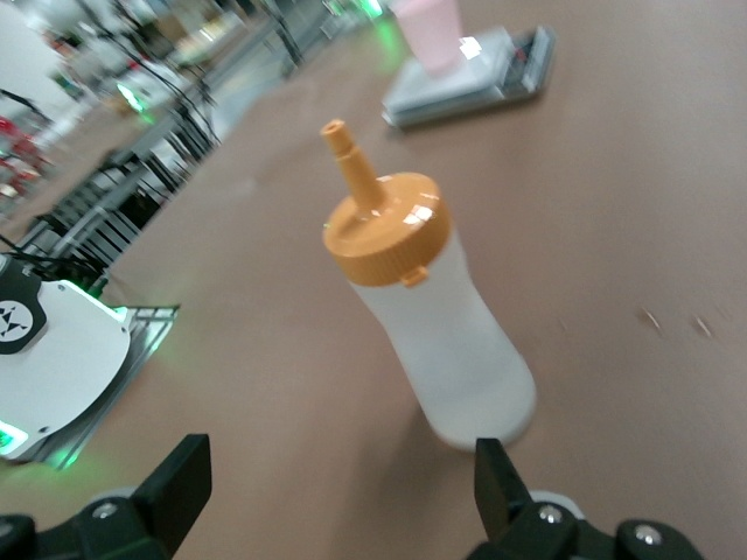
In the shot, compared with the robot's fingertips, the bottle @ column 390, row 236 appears higher.
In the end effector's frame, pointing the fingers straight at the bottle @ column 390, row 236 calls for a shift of 16 millimeters right and 76 millimeters up.
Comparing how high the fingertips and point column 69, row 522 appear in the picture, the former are higher.
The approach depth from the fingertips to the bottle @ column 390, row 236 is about 7 millimeters.
